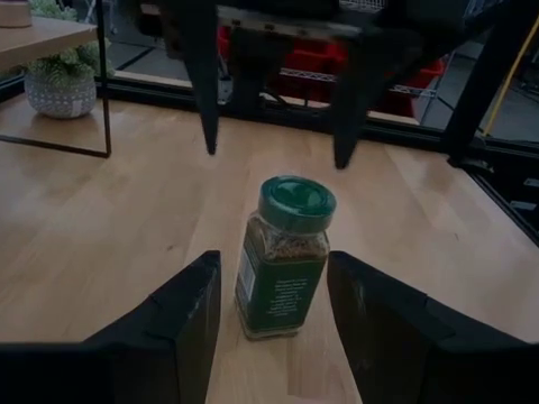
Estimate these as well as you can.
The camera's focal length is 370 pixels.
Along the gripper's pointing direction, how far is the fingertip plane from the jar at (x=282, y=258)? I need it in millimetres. The jar at (x=282, y=258): 82 mm.
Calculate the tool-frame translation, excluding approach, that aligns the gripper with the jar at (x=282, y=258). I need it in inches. Move 0.5 in right and 1.6 in down.
